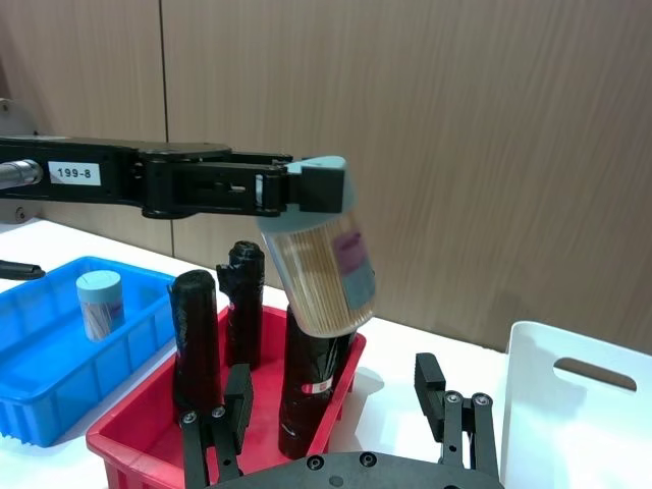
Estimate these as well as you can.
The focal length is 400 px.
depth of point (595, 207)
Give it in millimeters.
487 mm, roughly.

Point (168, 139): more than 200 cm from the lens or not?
no

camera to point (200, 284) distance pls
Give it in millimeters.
Looks like 358 mm.

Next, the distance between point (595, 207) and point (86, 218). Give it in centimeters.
About 87.7 cm, straight-line.

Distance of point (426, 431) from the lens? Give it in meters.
Around 0.445 m.

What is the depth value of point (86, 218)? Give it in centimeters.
Estimated at 80.9 cm.

